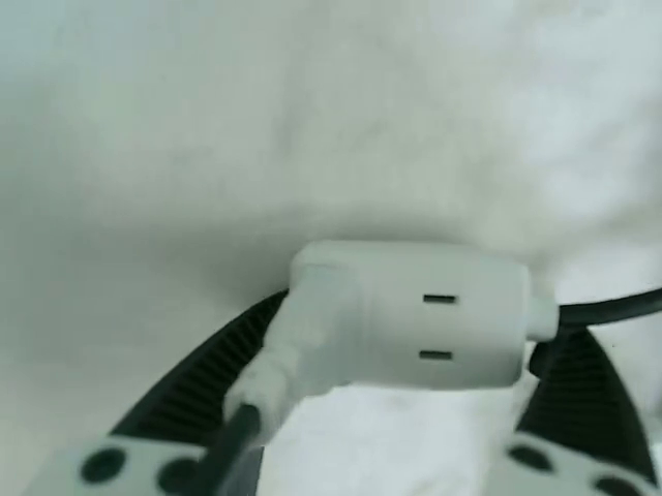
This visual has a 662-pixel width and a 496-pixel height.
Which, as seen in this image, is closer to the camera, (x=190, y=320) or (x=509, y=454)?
(x=509, y=454)

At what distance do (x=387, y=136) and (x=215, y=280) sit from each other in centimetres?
5.2

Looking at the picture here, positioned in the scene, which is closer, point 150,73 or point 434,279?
point 150,73

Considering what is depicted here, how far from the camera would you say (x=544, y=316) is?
0.123 m

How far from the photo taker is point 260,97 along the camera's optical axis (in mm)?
99

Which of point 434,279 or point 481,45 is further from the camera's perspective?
point 434,279

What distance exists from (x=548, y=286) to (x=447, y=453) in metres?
0.054

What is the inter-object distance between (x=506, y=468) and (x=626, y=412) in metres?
0.035

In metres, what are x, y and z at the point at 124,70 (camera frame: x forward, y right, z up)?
(0.096, -0.044, 0.036)

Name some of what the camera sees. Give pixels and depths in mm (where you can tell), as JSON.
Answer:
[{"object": "white plug", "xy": [311, 335]}, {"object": "white socket block", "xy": [445, 327], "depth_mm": 118}]

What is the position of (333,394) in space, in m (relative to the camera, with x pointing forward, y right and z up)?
(0.123, -0.002, -0.038)

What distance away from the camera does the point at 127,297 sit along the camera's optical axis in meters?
0.111

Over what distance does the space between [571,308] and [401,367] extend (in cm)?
5.0

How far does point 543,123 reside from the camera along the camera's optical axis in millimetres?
103

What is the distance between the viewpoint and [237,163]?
103 mm

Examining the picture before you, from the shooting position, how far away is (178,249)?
108mm

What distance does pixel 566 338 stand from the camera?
0.127 m

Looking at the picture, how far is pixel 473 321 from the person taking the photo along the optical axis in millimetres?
117
